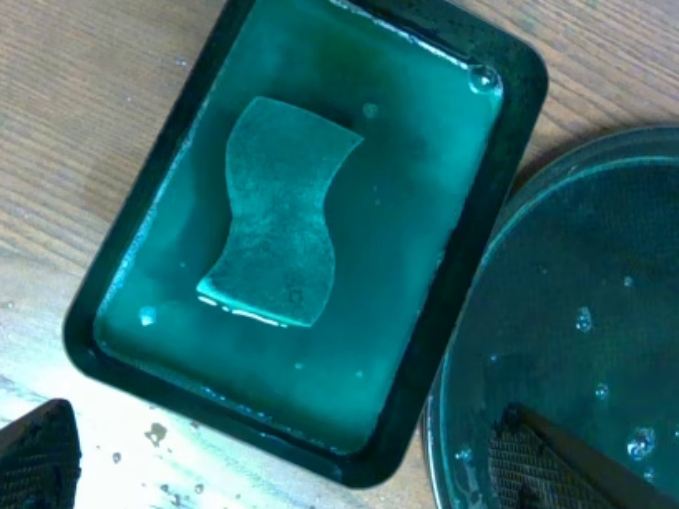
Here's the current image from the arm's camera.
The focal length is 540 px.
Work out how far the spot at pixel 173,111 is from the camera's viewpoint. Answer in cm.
Roughly 28cm from the viewpoint.
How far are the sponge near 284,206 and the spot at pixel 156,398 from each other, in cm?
Somewhere around 12cm.
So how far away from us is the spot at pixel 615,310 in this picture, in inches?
14in or so.
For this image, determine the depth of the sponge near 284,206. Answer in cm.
Roughly 29cm from the viewpoint.
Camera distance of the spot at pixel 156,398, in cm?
The depth is 28cm.
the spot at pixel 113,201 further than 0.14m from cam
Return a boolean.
true
